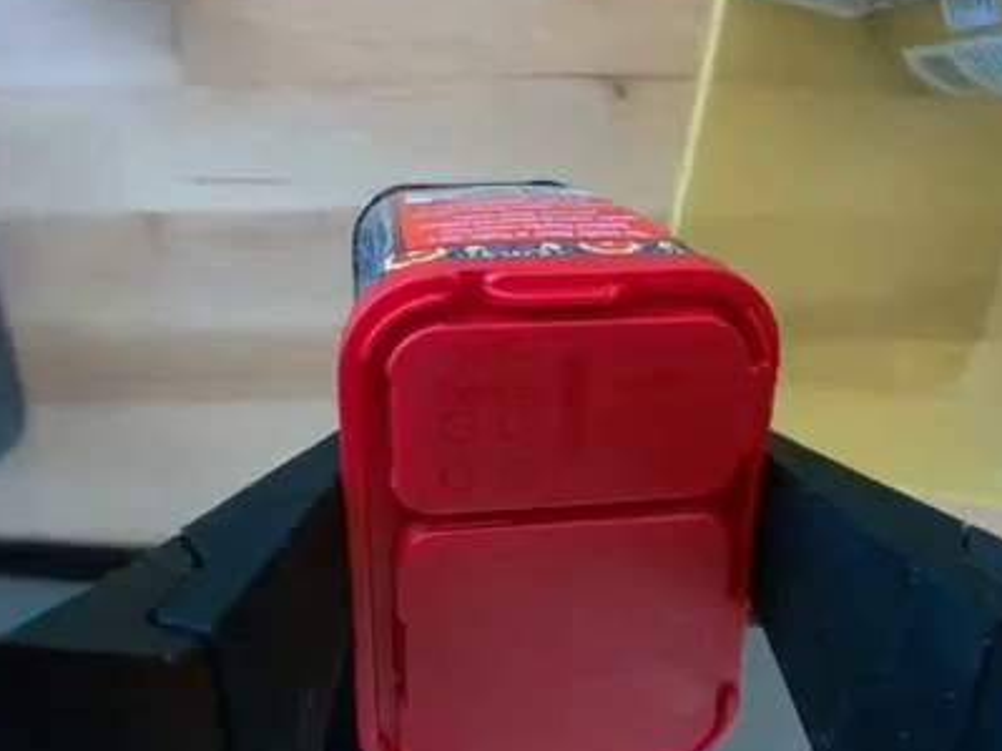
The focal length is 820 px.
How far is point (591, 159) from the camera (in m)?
0.28
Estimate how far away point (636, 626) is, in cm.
9.2
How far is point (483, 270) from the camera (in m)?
0.08
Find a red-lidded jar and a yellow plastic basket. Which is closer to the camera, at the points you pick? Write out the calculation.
Red-lidded jar: pixel (553, 475), depth ≈ 8.5 cm
Yellow plastic basket: pixel (958, 297), depth ≈ 27.2 cm
Compare the depths: 8.5 < 27.2
Answer: red-lidded jar
